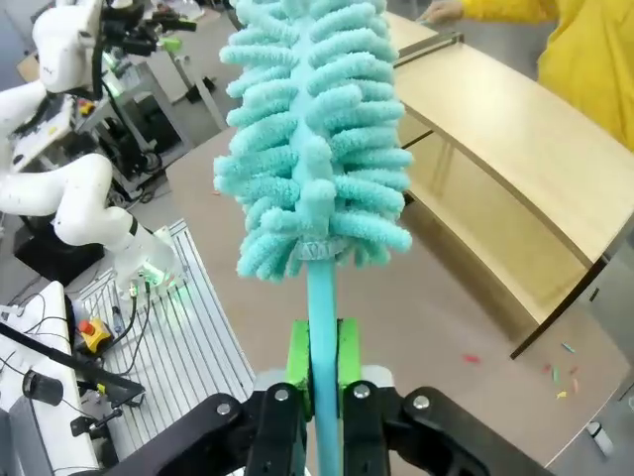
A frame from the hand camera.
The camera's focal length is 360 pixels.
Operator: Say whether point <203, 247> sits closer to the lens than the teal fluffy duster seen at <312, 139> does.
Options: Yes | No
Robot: No
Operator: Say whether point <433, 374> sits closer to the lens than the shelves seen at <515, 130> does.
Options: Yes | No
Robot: No
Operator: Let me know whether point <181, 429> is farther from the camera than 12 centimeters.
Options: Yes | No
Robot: No
